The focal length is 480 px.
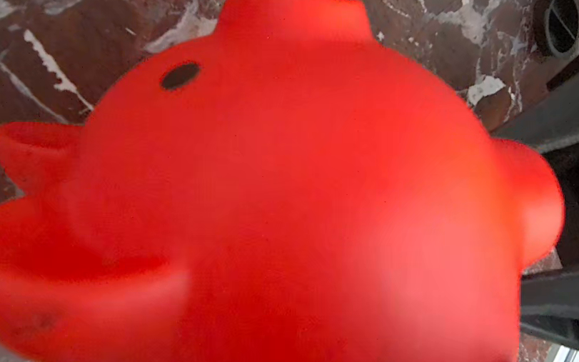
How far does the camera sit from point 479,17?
0.22 metres

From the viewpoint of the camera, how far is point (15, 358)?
141 mm

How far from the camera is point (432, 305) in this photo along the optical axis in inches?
3.07

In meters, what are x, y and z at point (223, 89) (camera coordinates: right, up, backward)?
(-0.011, 0.015, -0.080)

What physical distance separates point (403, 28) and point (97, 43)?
12.4 centimetres

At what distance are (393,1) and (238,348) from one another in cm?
16.0

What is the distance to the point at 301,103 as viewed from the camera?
79 mm

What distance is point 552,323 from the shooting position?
160 mm

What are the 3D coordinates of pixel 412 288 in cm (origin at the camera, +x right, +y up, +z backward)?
(1.9, -1.5, -7.6)

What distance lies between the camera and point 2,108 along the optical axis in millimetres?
128

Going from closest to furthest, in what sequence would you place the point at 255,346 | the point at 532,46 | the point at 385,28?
the point at 255,346, the point at 385,28, the point at 532,46

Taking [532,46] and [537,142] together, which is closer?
[537,142]

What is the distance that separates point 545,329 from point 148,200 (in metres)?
0.14

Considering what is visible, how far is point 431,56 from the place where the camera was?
0.691 feet

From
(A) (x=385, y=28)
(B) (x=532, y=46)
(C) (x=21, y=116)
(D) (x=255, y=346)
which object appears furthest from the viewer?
(B) (x=532, y=46)

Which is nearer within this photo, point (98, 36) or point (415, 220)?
point (415, 220)

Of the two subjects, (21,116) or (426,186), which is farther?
(21,116)

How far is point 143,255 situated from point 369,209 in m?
0.04

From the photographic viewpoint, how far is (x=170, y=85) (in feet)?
0.27

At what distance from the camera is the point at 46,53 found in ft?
0.43

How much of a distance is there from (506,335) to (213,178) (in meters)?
0.06

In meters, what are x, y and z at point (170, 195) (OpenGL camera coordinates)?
(-0.018, -0.002, -0.074)
